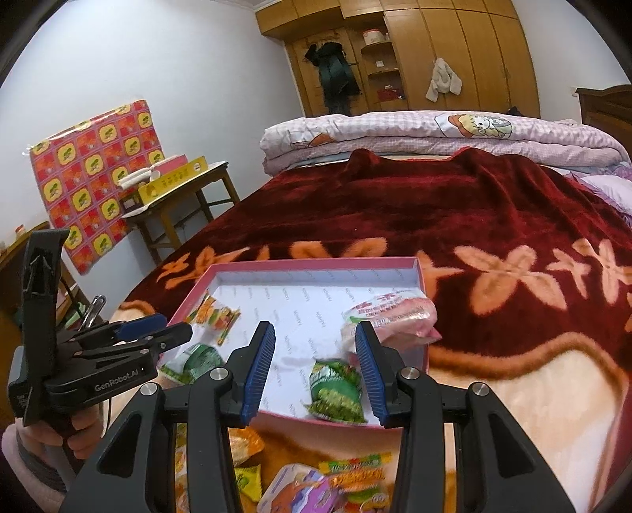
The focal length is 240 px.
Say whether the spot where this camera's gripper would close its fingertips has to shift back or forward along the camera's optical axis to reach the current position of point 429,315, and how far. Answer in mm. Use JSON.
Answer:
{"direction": "forward", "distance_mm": 23}

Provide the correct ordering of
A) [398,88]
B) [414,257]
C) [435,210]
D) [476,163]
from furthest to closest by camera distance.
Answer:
[398,88], [476,163], [435,210], [414,257]

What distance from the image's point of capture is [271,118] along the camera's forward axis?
235.9 centimetres

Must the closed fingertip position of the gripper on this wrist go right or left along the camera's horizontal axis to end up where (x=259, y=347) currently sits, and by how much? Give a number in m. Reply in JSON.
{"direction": "left", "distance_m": 0.025}

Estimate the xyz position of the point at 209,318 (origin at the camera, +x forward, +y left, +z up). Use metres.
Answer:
(0.256, 0.123, -0.061)

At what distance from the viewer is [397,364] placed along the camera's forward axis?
3.28 inches

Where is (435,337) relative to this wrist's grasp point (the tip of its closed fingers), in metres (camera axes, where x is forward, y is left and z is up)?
(0.025, -0.084, -0.015)

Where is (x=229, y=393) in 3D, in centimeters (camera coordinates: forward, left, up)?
(7.0, 2.9, -4.3)

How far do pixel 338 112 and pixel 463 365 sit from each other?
10.985 feet

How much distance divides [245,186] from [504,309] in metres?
2.212

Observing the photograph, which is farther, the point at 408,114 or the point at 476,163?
the point at 408,114

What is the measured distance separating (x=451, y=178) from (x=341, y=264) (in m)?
0.447

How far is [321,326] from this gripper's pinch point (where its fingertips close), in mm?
120

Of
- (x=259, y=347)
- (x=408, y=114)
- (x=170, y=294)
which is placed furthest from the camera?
(x=408, y=114)

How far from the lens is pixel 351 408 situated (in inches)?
5.60

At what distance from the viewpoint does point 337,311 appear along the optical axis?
25.6 cm

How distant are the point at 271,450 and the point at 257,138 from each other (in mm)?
2566

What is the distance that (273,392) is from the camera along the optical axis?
0.647 feet

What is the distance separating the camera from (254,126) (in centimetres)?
211.9

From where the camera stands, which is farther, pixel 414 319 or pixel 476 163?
pixel 476 163

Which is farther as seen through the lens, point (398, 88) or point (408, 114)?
point (398, 88)

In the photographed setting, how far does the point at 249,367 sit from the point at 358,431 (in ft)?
0.430

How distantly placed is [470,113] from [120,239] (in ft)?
6.159

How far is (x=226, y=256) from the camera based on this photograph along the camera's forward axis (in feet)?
1.354

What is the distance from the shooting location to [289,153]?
1018mm

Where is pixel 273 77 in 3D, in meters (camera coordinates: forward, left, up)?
(2.304, 0.536, 2.307)

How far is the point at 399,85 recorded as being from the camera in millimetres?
2171
